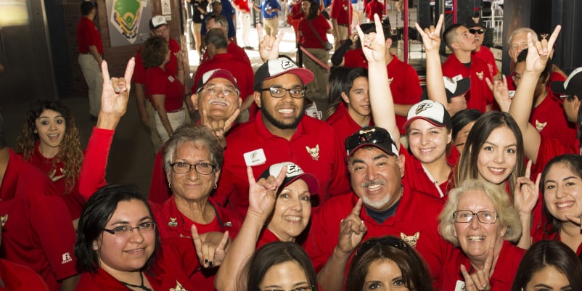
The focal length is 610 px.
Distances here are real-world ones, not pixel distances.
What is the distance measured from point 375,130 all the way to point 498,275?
1.03m

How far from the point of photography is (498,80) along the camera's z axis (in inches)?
176

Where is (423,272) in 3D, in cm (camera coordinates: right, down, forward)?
(59, 56, 269)

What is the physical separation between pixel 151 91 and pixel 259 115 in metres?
3.10

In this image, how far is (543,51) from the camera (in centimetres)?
387

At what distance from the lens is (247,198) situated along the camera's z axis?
4.25 metres

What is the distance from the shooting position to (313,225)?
133 inches

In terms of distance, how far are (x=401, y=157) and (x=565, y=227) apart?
100 cm

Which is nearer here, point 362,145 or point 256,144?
point 362,145

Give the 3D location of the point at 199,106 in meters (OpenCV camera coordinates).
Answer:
(-0.64, -0.29, 4.55)

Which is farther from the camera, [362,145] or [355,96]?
[355,96]

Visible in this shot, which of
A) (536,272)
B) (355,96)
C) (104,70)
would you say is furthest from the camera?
(355,96)

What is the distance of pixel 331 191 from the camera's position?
4.48 meters

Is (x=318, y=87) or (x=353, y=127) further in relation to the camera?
(x=318, y=87)

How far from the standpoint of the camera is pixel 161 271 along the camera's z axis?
3.01 metres

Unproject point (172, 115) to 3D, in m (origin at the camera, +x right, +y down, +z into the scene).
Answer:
(-1.35, -0.35, 7.41)

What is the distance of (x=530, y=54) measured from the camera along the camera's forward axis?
3866 mm

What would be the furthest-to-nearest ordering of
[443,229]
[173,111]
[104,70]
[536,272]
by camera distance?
[173,111]
[104,70]
[443,229]
[536,272]

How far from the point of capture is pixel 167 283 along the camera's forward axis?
2970 mm

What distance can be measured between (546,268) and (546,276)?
0.03 meters

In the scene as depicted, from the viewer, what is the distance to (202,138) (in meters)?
3.50

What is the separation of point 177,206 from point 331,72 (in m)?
2.26

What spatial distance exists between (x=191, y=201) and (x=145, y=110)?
14.5 feet
